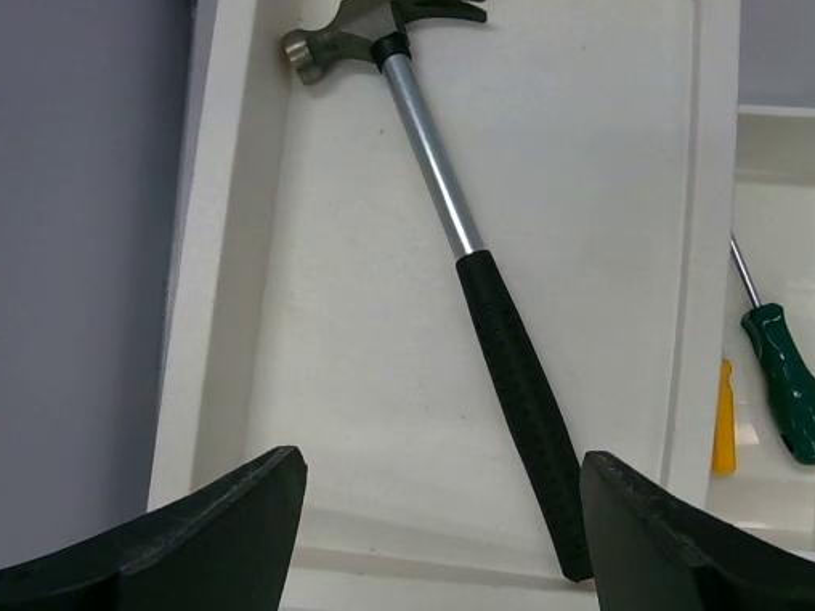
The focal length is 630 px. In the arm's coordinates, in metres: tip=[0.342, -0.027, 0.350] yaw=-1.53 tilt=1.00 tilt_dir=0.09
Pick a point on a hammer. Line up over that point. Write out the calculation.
Hammer: pixel (364, 31)
Where the gripper would land: (466, 463)
Error right in the picture ≈ -0.039 m
Error up in the picture ≈ 0.167 m
Picture right, in the arm's axes = (cos(yaw), sin(yaw)) = (cos(-1.53), sin(-1.53)) = (0.041, -0.999)
Picture up, in the arm's axes = (-sin(yaw), cos(yaw)) = (0.999, 0.041)
Move = error right * picture right + error up * picture up = -0.039 * (0.041, -0.999) + 0.167 * (0.999, 0.041) = (0.165, 0.046) m
New position = tip + move = (0.342, -0.027) + (0.165, 0.046) = (0.507, 0.019) m
Length of the move = sqrt(0.165^2 + 0.046^2) = 0.171 m
Lined up to begin with (within 0.02 m)? 0.171 >= 0.02, so no
